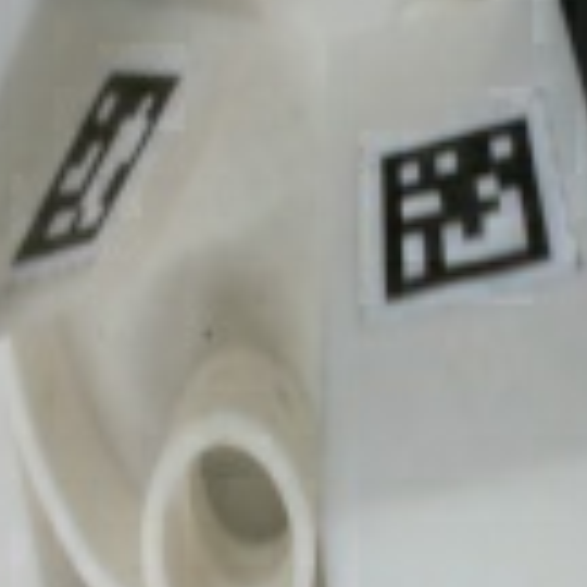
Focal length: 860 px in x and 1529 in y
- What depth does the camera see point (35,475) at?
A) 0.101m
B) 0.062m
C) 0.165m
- C
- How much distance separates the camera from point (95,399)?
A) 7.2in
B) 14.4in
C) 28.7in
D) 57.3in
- A
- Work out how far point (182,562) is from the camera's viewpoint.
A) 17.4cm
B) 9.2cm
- A
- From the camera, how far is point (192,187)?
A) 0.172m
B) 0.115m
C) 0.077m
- A
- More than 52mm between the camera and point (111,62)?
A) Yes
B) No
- A
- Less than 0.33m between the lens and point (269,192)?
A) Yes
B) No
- A
